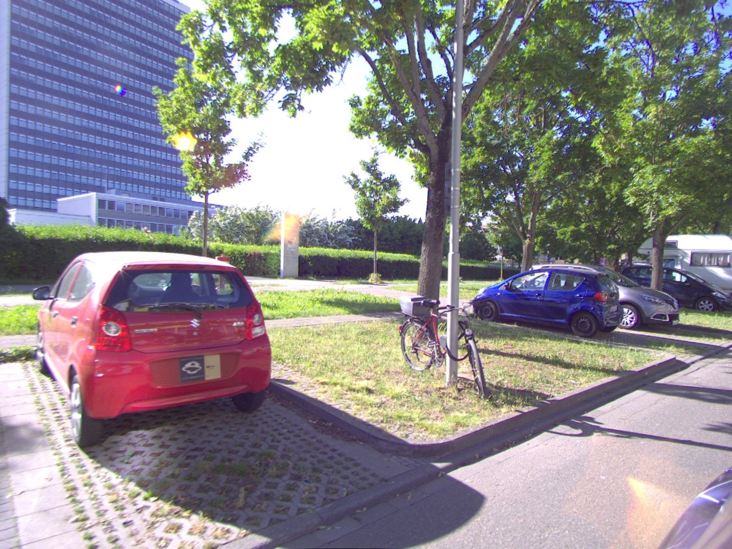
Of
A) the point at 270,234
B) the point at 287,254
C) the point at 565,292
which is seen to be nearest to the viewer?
the point at 565,292

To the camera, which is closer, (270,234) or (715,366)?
(715,366)

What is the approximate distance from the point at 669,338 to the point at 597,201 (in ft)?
89.2

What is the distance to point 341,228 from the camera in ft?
183

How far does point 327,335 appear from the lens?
8.02 metres

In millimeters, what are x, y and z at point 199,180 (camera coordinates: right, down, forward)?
(-5589, -3024, 14986)

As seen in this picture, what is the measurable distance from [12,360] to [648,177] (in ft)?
52.4

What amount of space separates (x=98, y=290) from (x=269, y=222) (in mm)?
45396

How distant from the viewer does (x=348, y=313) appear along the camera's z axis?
35.2ft

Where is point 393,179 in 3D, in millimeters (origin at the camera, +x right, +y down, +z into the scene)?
(1293, -4389, 21731)

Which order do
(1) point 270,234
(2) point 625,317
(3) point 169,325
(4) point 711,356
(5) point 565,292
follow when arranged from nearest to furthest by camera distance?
(3) point 169,325 < (4) point 711,356 < (5) point 565,292 < (2) point 625,317 < (1) point 270,234

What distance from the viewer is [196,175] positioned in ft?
44.5

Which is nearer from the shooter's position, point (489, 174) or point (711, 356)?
point (711, 356)

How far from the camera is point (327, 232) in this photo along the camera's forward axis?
177 feet

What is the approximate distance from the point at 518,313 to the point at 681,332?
393 cm

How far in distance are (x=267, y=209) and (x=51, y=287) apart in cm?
4067

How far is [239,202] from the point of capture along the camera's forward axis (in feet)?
135

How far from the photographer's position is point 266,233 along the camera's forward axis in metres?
45.1

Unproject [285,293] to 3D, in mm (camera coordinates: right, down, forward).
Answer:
(-2280, 519, 12786)

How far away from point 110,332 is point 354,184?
66.4 feet

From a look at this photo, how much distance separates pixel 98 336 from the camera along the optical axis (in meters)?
3.31

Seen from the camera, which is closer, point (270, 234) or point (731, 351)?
point (731, 351)

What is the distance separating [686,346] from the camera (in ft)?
30.4
